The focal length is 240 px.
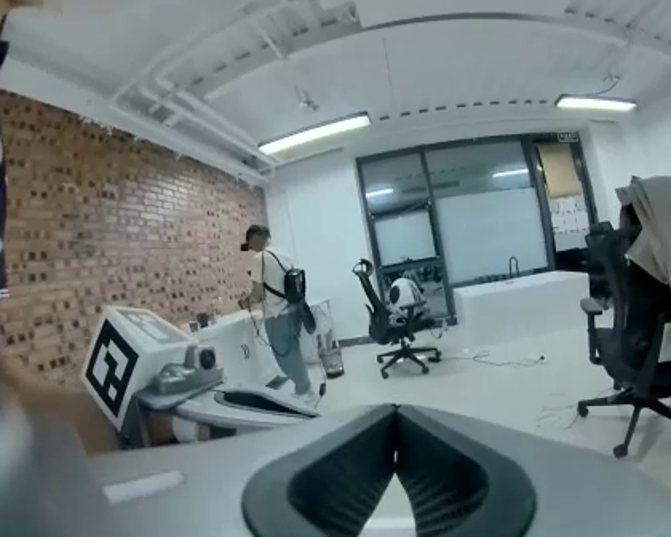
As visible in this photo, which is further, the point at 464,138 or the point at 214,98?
the point at 464,138

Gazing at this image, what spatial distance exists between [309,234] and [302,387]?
211.1 cm

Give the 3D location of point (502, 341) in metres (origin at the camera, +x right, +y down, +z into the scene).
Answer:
(1.665, 0.735, 1.979)

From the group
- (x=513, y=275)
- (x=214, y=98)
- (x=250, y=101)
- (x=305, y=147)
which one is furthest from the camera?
(x=305, y=147)

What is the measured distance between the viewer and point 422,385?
5.624 feet

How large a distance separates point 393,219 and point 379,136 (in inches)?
45.57

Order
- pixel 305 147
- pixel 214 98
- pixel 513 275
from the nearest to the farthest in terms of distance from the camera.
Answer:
pixel 214 98, pixel 513 275, pixel 305 147

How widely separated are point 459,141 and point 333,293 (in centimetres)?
287.0

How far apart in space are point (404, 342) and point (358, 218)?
5.890ft

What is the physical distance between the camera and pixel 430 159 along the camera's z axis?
3.16 m

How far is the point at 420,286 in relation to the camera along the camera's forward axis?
3.22 meters

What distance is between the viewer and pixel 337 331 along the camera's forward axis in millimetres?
3338

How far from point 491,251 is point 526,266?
0.58 meters

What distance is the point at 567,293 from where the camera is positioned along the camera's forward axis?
1.74m

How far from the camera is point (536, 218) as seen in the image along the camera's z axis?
8.699 ft

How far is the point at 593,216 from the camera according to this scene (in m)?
2.26

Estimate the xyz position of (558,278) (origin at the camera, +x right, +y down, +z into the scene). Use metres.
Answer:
(2.333, 0.066, 1.863)

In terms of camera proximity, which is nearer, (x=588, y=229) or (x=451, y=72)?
(x=451, y=72)

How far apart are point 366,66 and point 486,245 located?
103.00 inches

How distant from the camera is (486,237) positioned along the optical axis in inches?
114.17

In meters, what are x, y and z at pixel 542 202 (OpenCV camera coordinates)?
(2.860, -1.039, 2.582)

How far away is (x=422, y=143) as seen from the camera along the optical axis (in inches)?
124.36

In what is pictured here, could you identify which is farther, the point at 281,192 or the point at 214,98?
the point at 281,192
